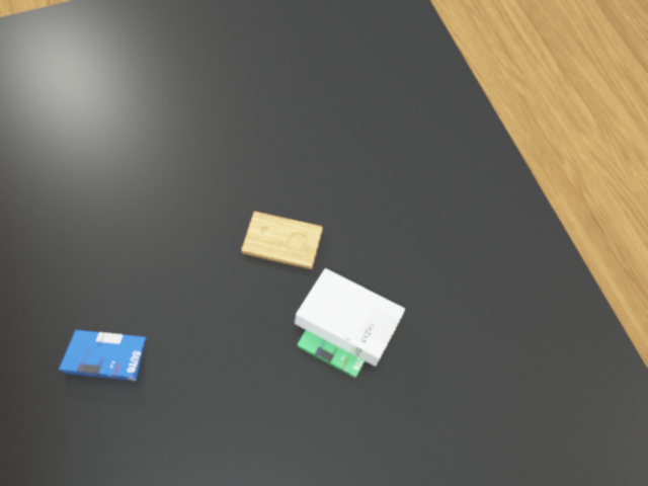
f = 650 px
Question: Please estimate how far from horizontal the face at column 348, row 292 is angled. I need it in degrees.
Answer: 10 degrees

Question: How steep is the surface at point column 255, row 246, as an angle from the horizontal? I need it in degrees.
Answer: 1 degree

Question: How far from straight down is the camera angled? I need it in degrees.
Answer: 26 degrees

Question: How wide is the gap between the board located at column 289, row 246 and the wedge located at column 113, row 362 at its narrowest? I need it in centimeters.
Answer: 18.2 centimetres

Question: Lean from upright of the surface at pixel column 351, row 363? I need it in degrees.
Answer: 90 degrees

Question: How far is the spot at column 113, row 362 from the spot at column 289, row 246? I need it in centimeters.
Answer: 29.2 centimetres

